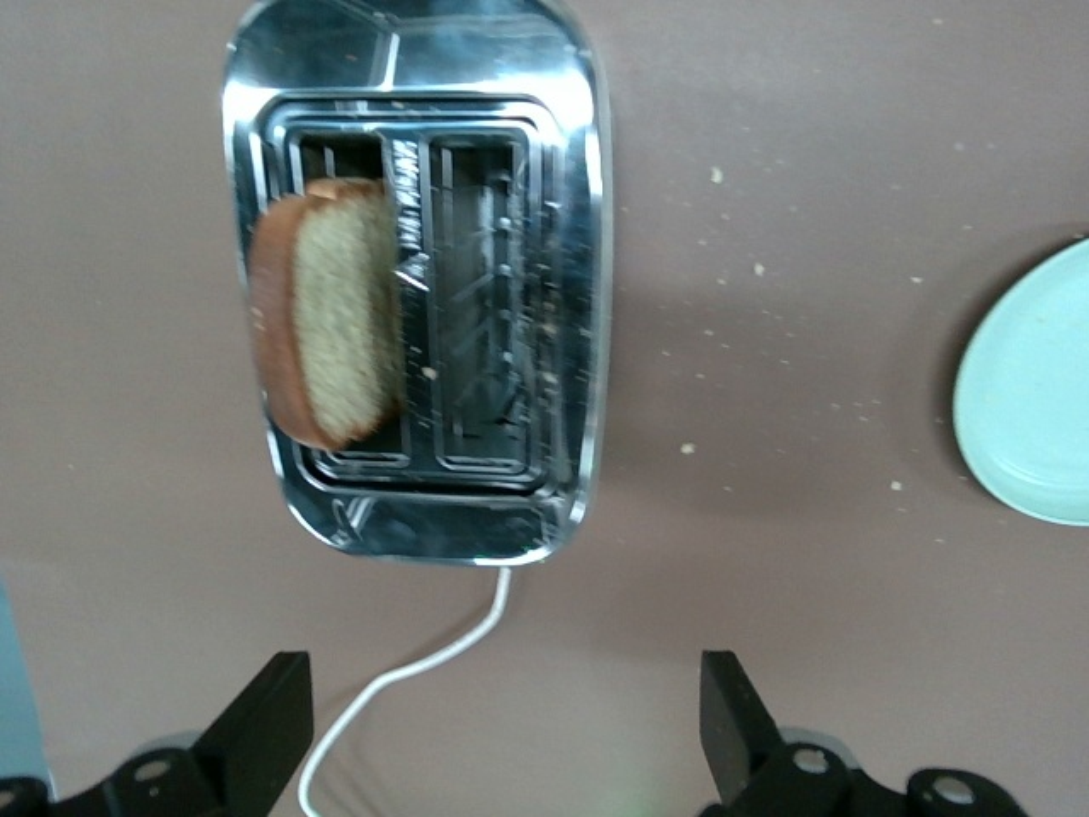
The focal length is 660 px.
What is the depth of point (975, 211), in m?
0.402
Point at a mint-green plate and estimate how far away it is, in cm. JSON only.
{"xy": [1023, 382], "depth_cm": 42.6}
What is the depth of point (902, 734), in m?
0.543
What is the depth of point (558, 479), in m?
0.296
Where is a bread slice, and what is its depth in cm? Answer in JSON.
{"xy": [324, 251], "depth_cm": 24.6}
